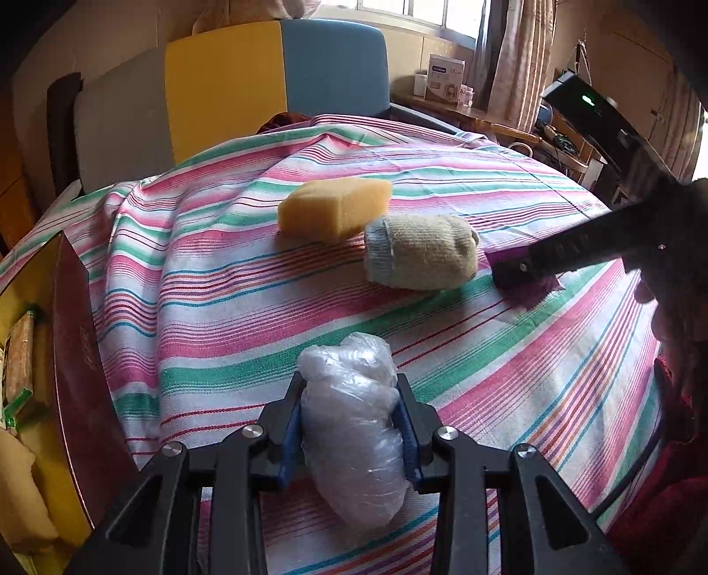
The photo places point (x=426, y=97) at a depth of 86.4 cm.
Point (x=151, y=454) is at a depth of 8.8 cm.
Point (x=280, y=94) and point (x=317, y=94) are 11.8 cm apart.
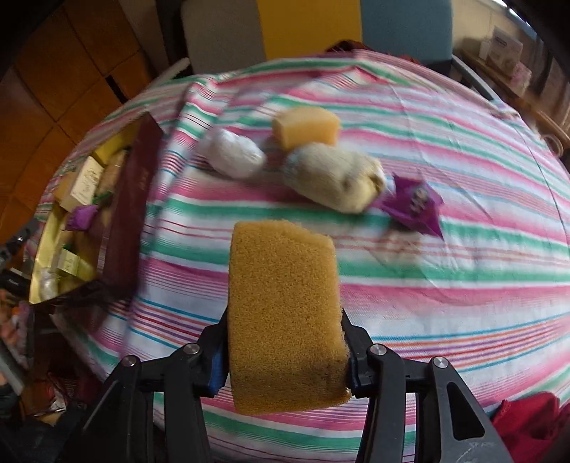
The photo places point (x=192, y=249) at a depth of 18.3 cm.
Point (x=282, y=163) is at a depth of 21.0 cm.
Point (x=212, y=185) and point (x=428, y=122) are 29.8 cm apart.
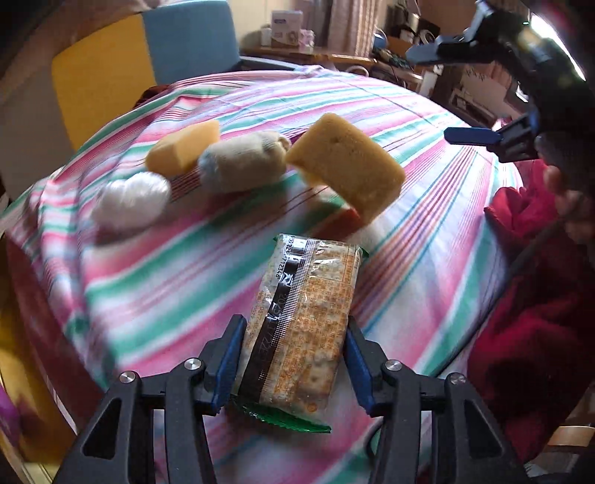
The photo places point (x=357, y=134) at a depth of 14.6 cm.
Point (x=190, y=349) is at a depth of 11.9 cm.
Point (x=402, y=149) and point (x=139, y=312) are 35.7 cm apart.
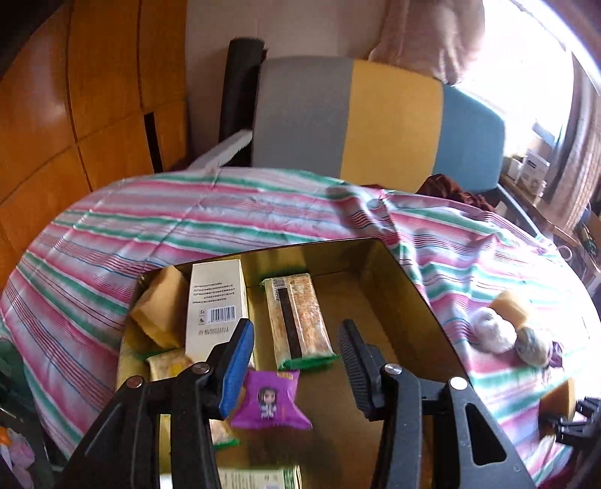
The photo places point (x=129, y=145) at a depth of 68.0 cm.
Point (x=201, y=200) is at a depth of 38.9 cm.
Point (x=129, y=145) and point (x=396, y=428) are 109.4 cm apart.
